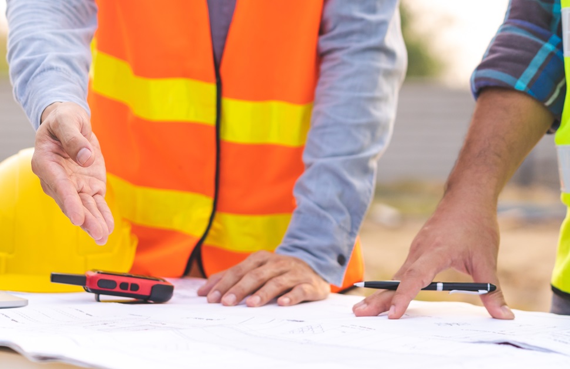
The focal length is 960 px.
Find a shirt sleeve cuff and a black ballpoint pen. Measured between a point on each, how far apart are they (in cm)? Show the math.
Shirt sleeve cuff: at (525, 66), depth ≈ 109.6 cm
Black ballpoint pen: at (434, 287), depth ≈ 99.7 cm
Gap across the image ≈ 26.9 cm
Depth gap = 109.6 - 99.7 = 9.9 cm
Distance = √(gap across the image² + depth gap²) = √(26.9² + 9.9²) = 28.7 cm
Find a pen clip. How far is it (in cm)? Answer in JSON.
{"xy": [469, 292], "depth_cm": 98.3}
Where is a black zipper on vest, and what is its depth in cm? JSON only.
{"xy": [198, 245], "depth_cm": 121.0}
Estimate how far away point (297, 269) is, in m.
1.12
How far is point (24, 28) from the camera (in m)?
1.14
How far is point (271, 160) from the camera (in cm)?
121.4
